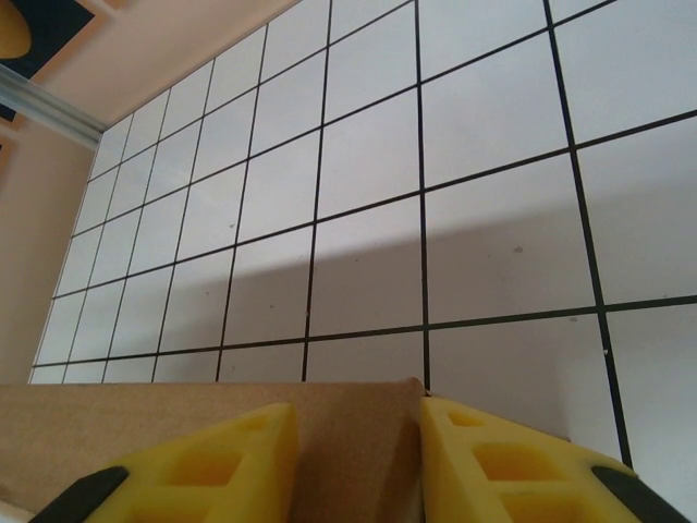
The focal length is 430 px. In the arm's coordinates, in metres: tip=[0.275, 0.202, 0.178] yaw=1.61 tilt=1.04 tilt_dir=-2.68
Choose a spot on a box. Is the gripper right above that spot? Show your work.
Box: at (162, 414)
Spot straight below the gripper: (365, 425)
Gap right in the image ≈ -0.081 m
Gap up in the image ≈ 0.008 m
Image right, in the arm's axes = (cos(yaw), sin(yaw)) = (cos(1.61), sin(1.61)) = (-0.039, 0.999)
Image up, in the arm's axes = (-sin(yaw), cos(yaw)) = (-0.999, -0.039)
Move = gap right × image right + gap up × image up = -0.081 × (-0.039, 0.999) + 0.008 × (-0.999, -0.039) = (-0.005, -0.081) m
New position = tip + move = (0.275, 0.202) + (-0.005, -0.081) = (0.270, 0.121) m
Distance to move = √((-0.005)² + (-0.081)²) = 0.081 m
Lined up (within 0.02 m)? 0.081 ≥ 0.02, so no
